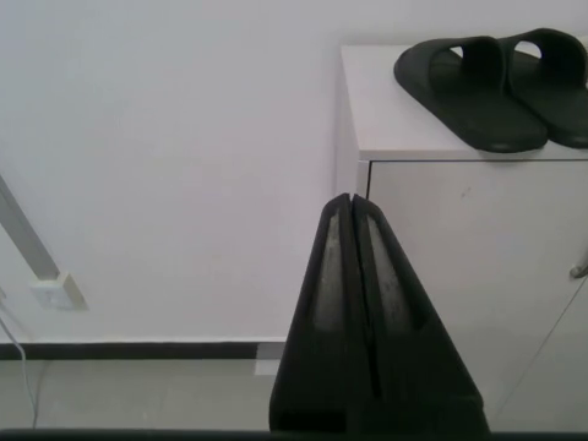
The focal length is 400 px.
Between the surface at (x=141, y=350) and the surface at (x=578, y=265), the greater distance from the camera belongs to the surface at (x=141, y=350).
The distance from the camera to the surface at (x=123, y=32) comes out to 50.5 centimetres.
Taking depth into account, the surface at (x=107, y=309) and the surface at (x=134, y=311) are 5.4 centimetres apart.
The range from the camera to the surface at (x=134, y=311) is 83.3 centimetres.
